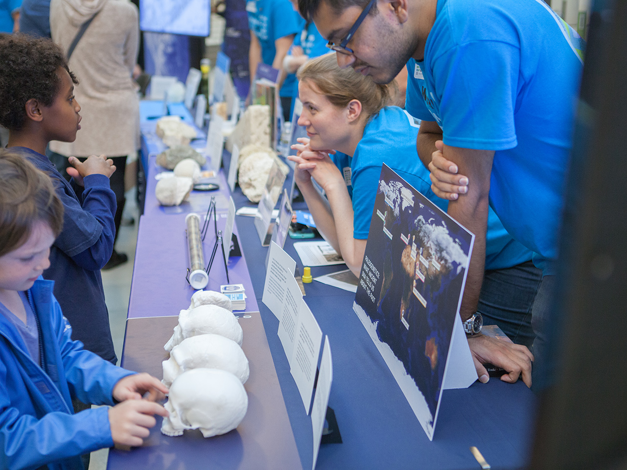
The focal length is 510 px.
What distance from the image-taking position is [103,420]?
919 millimetres

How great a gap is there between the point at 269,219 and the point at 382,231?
0.75 meters

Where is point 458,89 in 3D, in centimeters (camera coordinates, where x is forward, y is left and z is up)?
(103, -29, 29)

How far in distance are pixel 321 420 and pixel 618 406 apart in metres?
0.72

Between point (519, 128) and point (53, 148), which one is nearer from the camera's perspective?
point (519, 128)

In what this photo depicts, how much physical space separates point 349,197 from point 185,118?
2.90m

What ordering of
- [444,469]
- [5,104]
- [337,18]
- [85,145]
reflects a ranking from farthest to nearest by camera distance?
[85,145] > [5,104] > [337,18] > [444,469]

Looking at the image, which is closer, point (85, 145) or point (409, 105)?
point (409, 105)

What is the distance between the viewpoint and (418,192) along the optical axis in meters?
1.07

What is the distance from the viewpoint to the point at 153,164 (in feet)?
10.1

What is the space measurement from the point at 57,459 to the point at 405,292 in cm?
73

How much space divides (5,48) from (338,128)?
1037 millimetres

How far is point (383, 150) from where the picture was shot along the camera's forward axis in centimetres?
166

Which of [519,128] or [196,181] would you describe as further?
[196,181]

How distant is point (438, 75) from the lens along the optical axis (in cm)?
109

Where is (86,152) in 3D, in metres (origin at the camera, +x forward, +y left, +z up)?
(3.32, 1.44, 0.53)

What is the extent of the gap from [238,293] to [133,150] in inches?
93.2

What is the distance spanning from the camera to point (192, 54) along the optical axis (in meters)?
6.92

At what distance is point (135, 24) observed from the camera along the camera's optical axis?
10.7 feet

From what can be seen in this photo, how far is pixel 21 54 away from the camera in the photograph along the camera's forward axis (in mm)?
1492

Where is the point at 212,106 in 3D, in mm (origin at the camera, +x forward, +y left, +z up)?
(4055, 787, 1007)

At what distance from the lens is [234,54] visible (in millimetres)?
5894

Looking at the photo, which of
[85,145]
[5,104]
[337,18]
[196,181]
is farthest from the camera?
[85,145]
